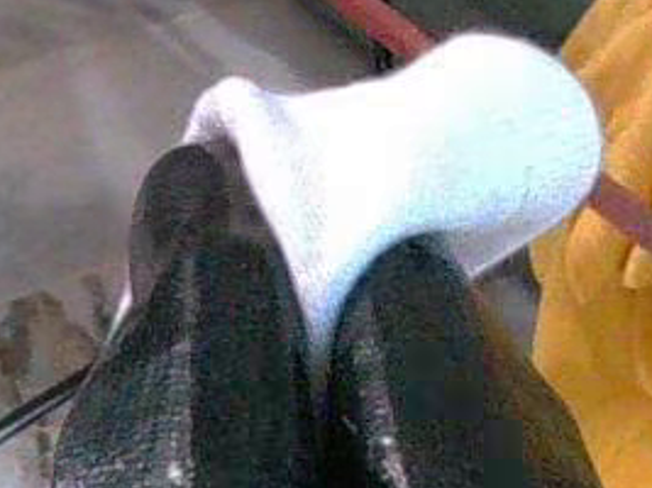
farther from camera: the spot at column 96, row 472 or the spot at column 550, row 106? The spot at column 550, row 106.
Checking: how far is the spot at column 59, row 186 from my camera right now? 896 mm.
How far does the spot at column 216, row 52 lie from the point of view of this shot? 1038 mm.
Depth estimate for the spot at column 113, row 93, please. 972 mm.
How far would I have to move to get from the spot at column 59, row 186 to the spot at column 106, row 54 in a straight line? 177 mm.
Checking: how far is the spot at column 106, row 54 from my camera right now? 999 mm.
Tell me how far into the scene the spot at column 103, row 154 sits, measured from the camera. 929 mm.
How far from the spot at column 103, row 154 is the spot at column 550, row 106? 880 mm.
